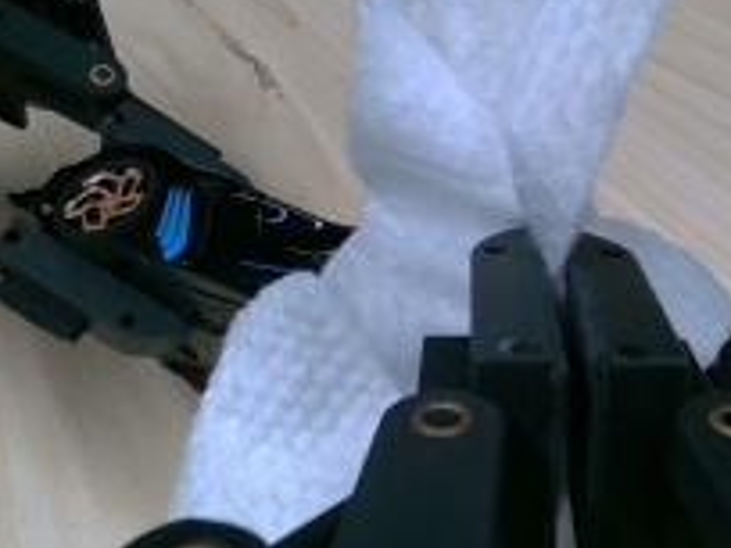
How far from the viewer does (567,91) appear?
0.110 metres

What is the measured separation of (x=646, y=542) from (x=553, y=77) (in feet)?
0.227

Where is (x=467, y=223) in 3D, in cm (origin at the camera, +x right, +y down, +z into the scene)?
(1.7, -0.8, 12.5)

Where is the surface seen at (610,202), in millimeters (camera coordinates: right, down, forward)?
(69, -20, 212)

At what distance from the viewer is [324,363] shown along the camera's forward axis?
12.2 centimetres

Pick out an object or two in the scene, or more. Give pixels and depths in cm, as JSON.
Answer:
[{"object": "white wipe", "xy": [517, 37], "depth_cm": 12.4}]

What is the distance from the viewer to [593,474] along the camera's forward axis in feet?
0.243

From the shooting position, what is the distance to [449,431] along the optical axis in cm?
6.8

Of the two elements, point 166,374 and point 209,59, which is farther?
point 209,59

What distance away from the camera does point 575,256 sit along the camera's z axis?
98mm

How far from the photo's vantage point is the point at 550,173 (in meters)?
0.107

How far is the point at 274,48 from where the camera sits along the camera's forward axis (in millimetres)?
295

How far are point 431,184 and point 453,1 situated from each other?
33mm

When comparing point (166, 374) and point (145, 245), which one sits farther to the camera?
point (166, 374)

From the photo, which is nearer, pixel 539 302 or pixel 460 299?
pixel 539 302

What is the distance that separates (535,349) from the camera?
0.075 m

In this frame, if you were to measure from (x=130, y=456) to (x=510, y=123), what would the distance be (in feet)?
0.427
